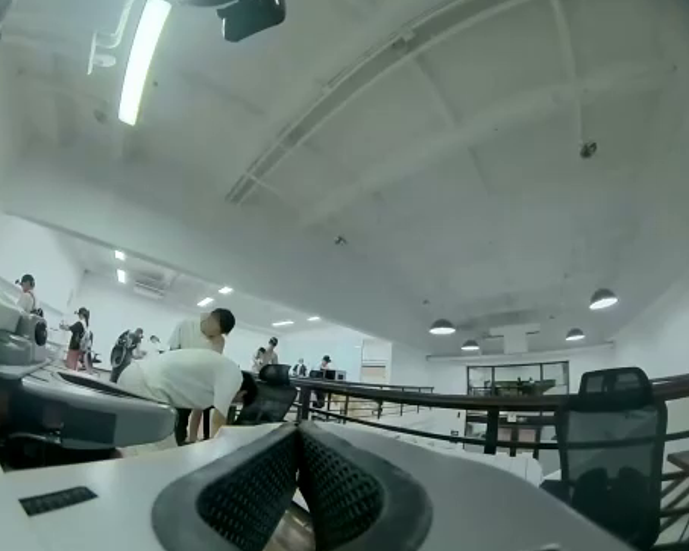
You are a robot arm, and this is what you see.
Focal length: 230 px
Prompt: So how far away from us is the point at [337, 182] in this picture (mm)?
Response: 3186

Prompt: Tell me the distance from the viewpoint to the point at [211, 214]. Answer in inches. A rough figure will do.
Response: 116

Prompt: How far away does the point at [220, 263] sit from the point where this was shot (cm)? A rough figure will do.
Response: 297

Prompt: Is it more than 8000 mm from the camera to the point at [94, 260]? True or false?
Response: False.

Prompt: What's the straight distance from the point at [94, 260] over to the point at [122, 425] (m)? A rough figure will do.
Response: 7.56

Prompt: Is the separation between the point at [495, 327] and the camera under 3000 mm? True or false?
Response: False.

